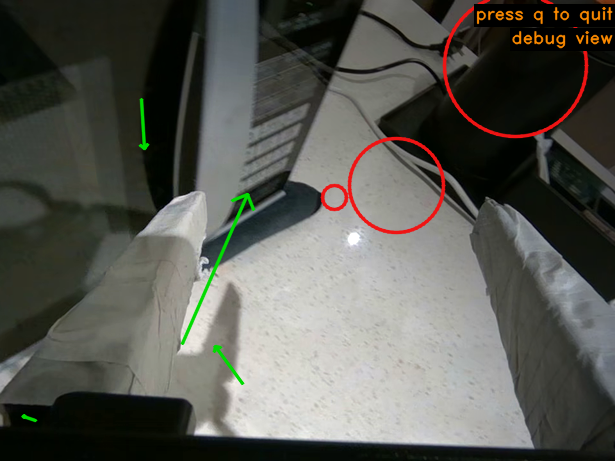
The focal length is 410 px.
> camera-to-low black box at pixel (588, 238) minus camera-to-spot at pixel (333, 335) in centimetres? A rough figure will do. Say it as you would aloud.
seven centimetres
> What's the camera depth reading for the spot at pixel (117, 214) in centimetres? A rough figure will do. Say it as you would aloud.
twenty-three centimetres
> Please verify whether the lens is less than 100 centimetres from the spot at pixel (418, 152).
yes
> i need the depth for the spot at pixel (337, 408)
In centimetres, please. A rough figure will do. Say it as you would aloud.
thirty-four centimetres
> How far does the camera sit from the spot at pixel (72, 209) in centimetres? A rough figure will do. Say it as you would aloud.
twenty centimetres
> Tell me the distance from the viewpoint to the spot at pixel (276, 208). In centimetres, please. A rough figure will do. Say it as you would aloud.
forty centimetres
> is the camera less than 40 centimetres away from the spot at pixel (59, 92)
yes
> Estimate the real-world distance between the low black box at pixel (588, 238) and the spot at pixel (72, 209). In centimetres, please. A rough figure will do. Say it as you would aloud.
forty-eight centimetres
